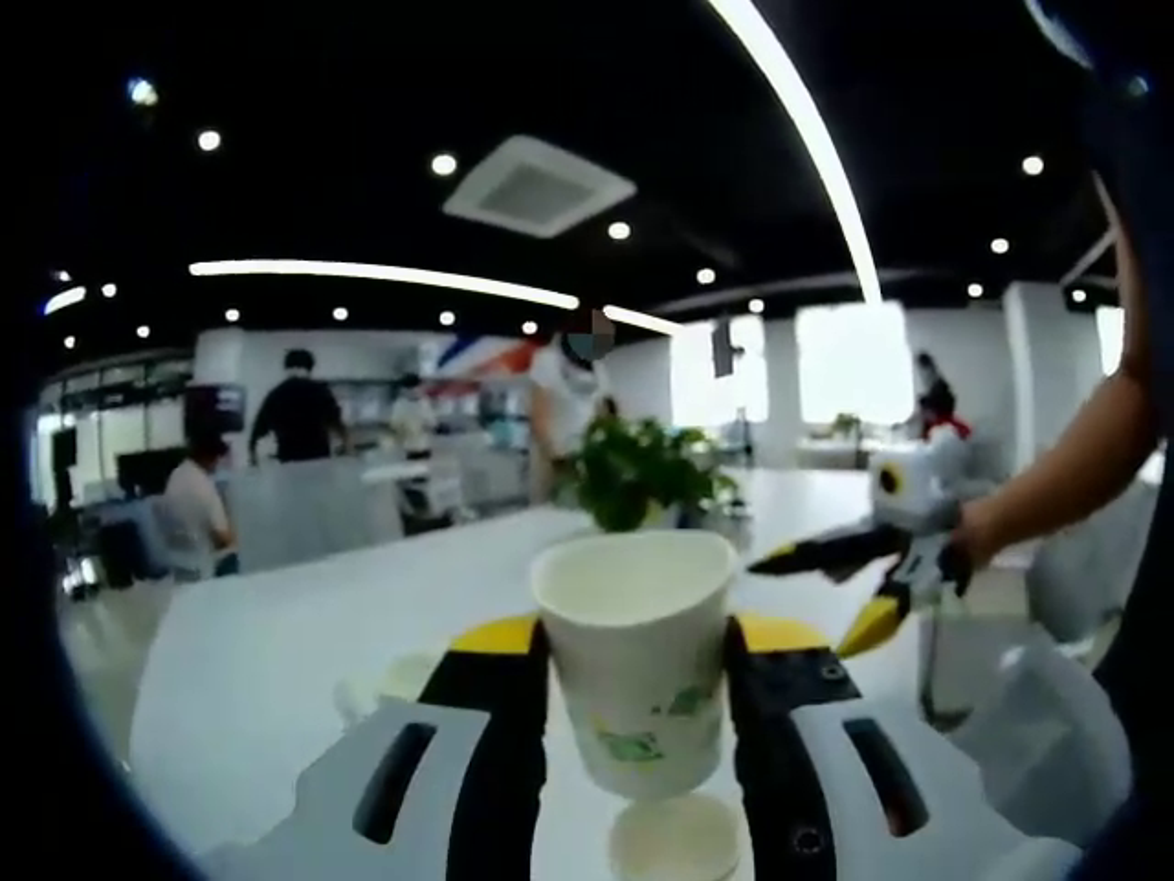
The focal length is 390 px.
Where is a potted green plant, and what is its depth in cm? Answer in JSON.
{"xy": [637, 472], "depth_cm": 74.5}
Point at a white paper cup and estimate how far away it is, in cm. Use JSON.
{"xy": [633, 656], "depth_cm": 8.1}
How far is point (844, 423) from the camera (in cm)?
385.4
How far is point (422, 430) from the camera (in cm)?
398.6
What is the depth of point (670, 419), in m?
6.47
